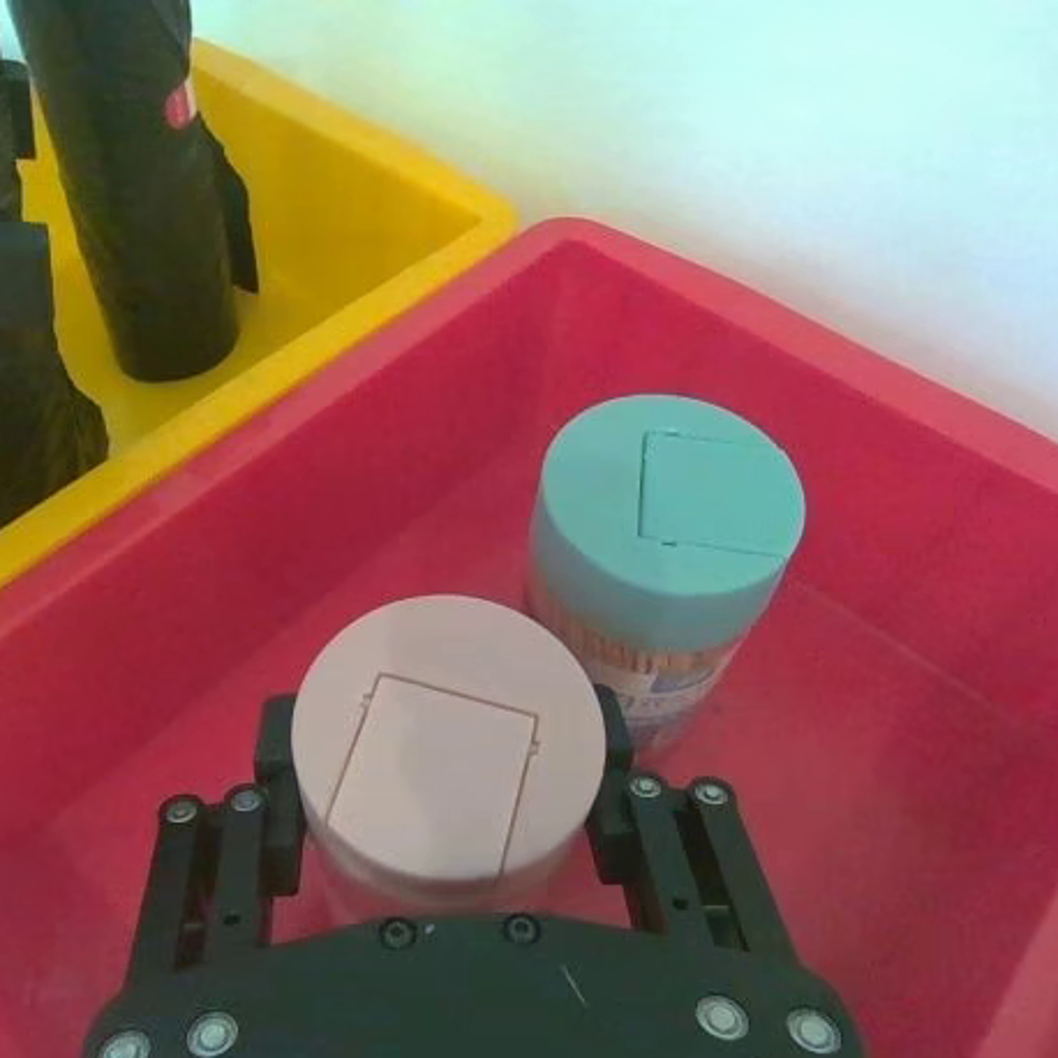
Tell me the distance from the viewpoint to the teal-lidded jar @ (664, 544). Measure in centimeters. 16.3 cm.
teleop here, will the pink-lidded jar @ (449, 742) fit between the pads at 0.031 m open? No.
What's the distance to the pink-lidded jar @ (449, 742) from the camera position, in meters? 0.144 m.
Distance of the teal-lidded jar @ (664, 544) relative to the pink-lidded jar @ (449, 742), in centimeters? 5.4 cm.
